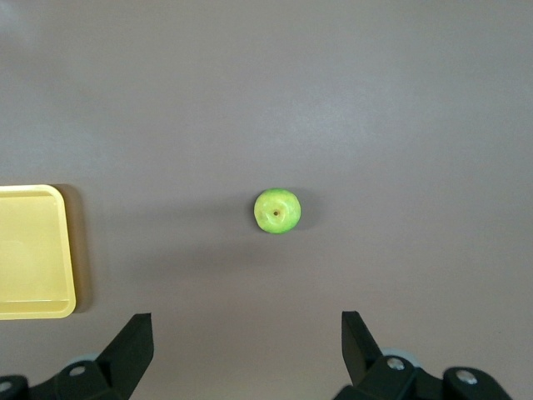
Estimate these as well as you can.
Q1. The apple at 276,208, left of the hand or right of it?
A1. right

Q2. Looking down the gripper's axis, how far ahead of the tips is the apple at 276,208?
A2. It's 387 mm.

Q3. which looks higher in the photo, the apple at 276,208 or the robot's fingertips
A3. In the photo, the apple at 276,208 appears higher than the robot's fingertips.

